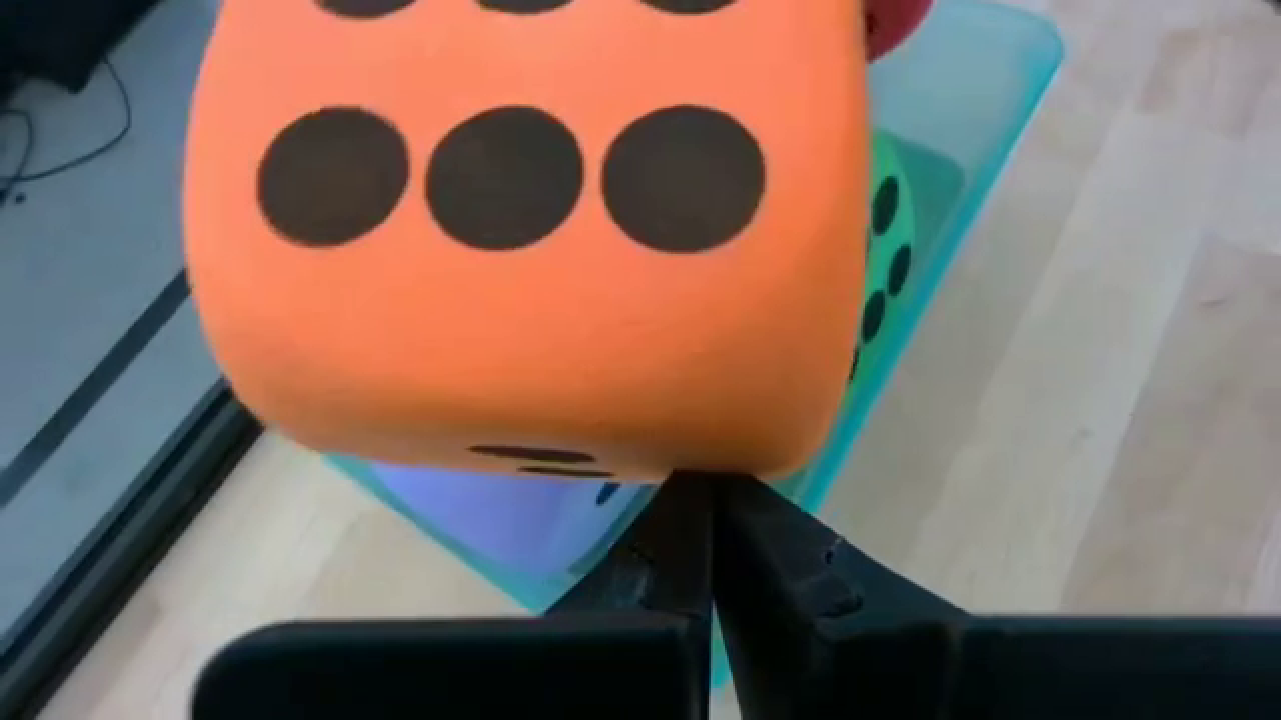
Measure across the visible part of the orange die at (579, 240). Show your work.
True span ≈ 8.6 cm
Endpoints: (187, 240), (861, 240)
Apparent span = 861 - 187 = 674 px
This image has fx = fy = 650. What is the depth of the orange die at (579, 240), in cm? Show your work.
Distance = focal length * true span / apparent span = 650 * 8.6 / 674 = 8.3 cm
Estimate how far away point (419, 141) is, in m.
0.080
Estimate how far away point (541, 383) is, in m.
0.079
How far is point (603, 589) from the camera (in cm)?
6.4
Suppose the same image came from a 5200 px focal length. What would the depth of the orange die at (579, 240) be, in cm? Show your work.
Distance = focal length * true span / apparent span = 5200 * 8.6 / 674 = 66.4 cm
